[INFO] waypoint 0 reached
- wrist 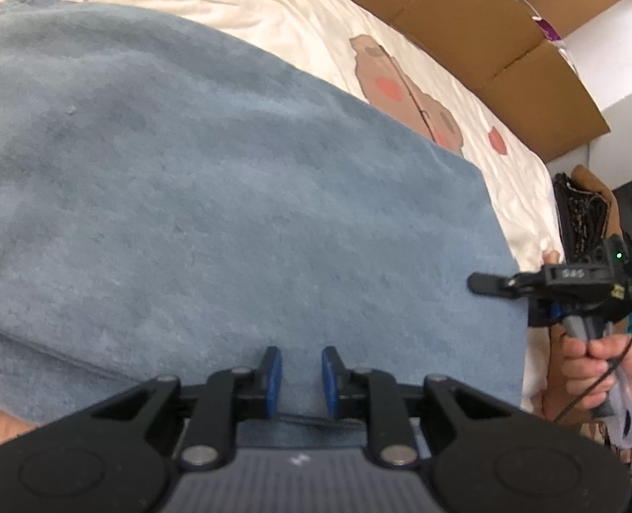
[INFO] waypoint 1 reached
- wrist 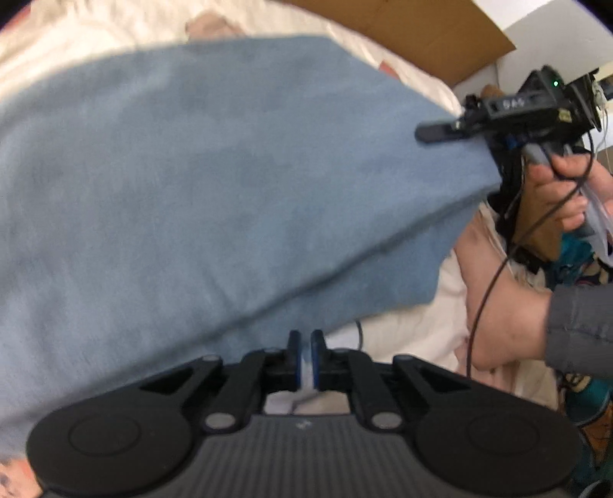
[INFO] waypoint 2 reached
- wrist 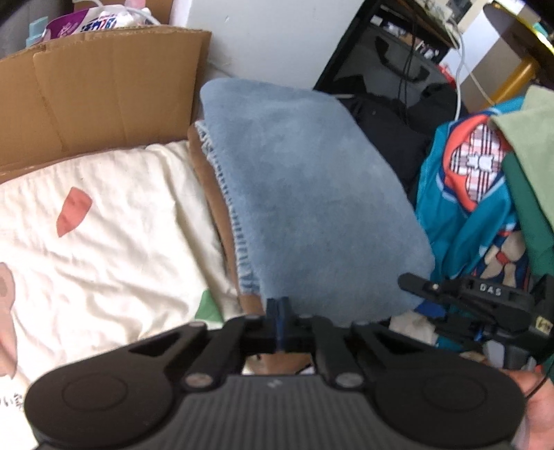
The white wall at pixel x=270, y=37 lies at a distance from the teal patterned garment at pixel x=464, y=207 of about 36.1 centimeters.
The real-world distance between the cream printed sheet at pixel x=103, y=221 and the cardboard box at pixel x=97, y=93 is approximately 17.7 centimeters.
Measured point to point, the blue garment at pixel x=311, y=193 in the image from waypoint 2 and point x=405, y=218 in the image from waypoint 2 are 13.2 centimeters apart.
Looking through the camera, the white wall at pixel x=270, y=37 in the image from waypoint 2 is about 27.0 centimeters away.
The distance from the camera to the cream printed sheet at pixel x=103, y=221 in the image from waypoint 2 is 27.3 centimeters.
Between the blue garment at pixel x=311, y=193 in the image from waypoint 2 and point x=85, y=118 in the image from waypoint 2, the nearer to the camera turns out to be the blue garment at pixel x=311, y=193 in the image from waypoint 2.
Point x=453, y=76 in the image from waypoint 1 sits 44.2 centimeters from the camera.
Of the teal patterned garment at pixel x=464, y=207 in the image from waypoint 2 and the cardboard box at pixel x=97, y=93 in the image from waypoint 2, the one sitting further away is the teal patterned garment.
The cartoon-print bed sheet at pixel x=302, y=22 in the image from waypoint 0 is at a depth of 30.5 centimeters.
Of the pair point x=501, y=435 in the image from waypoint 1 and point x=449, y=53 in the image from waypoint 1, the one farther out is point x=449, y=53 in the image from waypoint 1.
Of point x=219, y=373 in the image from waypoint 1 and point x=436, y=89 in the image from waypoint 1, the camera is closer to point x=219, y=373 in the image from waypoint 1.
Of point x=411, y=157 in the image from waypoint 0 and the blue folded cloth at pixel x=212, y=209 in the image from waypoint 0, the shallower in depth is the blue folded cloth at pixel x=212, y=209 in the image from waypoint 0.
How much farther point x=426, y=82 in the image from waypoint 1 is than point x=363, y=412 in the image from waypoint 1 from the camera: 36.1 centimeters.
